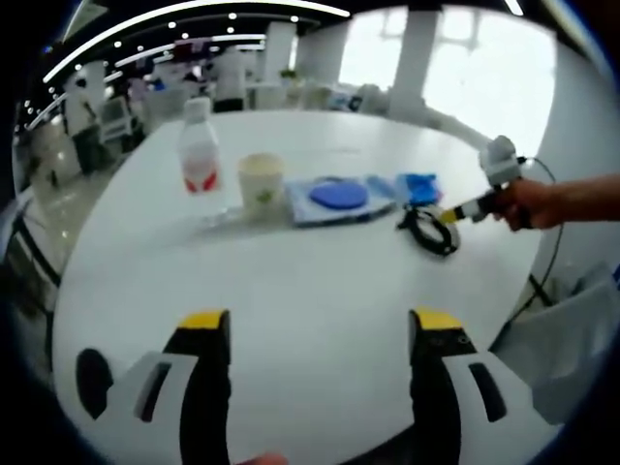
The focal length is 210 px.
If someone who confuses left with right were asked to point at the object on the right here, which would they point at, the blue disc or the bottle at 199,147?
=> the bottle
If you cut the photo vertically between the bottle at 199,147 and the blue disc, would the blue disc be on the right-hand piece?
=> yes
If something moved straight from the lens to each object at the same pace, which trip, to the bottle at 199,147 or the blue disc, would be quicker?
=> the bottle
